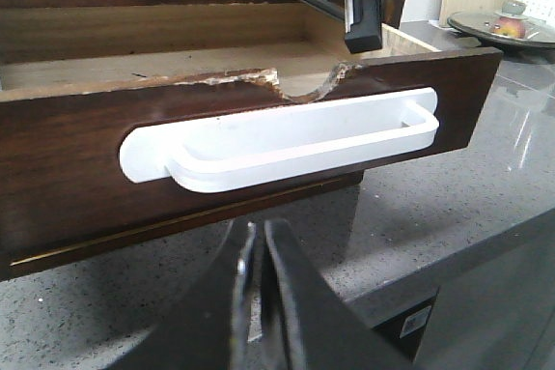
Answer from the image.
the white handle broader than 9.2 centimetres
no
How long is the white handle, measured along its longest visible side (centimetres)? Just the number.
18.1
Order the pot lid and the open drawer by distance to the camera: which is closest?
open drawer
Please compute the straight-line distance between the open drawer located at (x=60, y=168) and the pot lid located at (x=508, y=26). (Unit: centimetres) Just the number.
114.7
